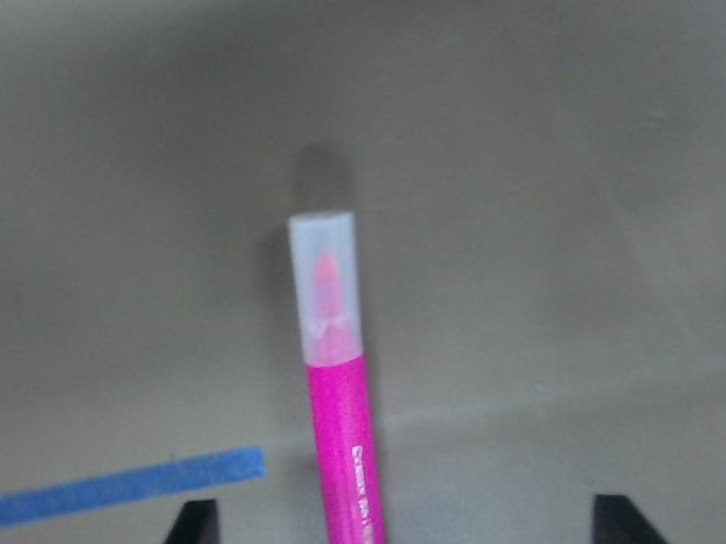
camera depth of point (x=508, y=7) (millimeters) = 155
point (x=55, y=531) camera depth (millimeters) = 199
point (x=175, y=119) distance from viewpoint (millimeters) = 166
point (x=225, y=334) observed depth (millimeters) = 180
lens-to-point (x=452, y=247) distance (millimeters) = 170
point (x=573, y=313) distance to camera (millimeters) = 172
